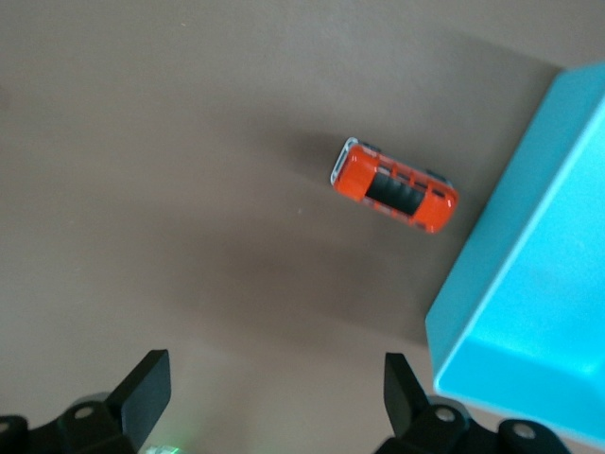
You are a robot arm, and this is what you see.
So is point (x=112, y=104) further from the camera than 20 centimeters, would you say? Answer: Yes.
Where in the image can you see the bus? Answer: (x=396, y=184)
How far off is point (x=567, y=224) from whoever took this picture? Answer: About 38.9 centimeters.
